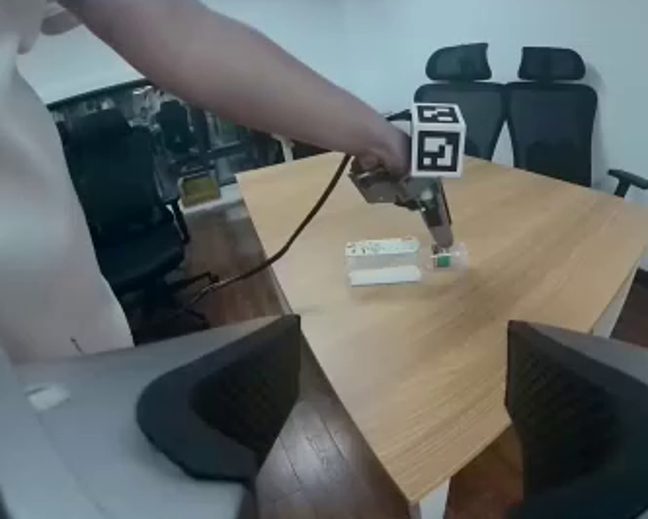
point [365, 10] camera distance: 1991 mm
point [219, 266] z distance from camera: 1842 mm
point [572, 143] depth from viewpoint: 868 mm
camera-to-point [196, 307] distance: 1554 mm
